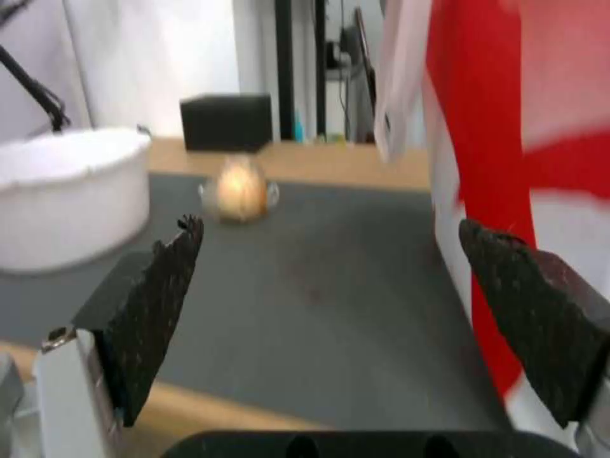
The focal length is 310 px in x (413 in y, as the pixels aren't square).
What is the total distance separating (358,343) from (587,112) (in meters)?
0.20

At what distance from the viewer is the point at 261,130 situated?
78.1 centimetres

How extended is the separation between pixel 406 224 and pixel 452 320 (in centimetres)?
17.1

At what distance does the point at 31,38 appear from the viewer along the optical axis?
885 mm

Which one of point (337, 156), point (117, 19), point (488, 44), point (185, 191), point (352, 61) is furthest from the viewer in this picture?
point (352, 61)

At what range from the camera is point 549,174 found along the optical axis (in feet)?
0.49

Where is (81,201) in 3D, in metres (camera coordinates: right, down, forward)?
(-0.263, -0.026, 0.356)

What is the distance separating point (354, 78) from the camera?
2.17m

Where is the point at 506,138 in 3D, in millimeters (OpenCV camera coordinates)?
(109, -38, 167)

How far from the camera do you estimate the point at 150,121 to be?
954 mm

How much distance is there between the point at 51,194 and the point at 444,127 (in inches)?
15.74

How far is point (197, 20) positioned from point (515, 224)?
875 millimetres

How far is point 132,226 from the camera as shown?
1.417 feet

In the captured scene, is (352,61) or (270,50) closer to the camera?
(270,50)

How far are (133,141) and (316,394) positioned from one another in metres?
0.44

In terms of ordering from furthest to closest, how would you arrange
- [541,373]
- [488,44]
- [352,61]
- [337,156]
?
1. [352,61]
2. [337,156]
3. [488,44]
4. [541,373]

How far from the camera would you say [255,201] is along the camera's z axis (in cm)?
45.7

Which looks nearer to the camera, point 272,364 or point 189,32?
point 272,364

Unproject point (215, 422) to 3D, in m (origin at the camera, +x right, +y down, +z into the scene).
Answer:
(-0.071, 0.111, 0.238)

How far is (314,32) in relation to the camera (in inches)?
53.66

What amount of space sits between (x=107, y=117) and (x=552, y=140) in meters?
1.16

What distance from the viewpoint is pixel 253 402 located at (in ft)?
0.80

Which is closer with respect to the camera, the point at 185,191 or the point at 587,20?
the point at 587,20
